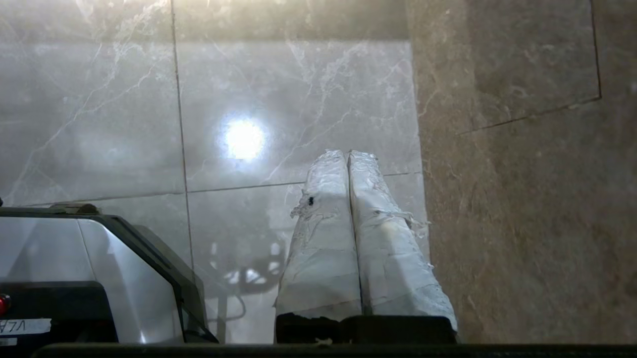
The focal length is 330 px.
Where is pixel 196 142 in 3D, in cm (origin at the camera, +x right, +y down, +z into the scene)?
(-26.6, -7.9, 71.4)

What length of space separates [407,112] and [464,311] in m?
0.49

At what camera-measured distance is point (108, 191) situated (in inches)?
26.70

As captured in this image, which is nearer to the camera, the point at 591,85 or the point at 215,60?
the point at 591,85

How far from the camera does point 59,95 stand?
2.169ft

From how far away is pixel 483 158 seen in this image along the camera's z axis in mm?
622

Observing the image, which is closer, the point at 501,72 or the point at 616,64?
the point at 616,64

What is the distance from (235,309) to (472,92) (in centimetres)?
67.9

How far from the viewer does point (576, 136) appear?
0.44 metres

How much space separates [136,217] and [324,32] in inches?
23.63

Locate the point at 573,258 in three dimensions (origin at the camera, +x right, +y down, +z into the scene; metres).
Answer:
(0.359, 0.112, 0.455)

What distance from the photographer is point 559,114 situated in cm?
46.2

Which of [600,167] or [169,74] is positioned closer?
[600,167]

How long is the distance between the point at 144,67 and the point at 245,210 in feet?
1.23

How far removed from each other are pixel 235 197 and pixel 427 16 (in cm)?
60.1

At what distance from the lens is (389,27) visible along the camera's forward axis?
82.4 cm

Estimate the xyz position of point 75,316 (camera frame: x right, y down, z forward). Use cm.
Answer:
(-34.5, 19.6, 46.0)

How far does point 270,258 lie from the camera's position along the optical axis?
0.75 m

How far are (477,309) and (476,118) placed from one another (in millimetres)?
399

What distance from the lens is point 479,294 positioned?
673mm

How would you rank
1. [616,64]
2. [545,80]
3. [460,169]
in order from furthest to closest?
[460,169] → [545,80] → [616,64]

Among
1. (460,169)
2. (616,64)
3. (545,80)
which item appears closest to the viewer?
(616,64)

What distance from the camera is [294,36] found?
76.8cm
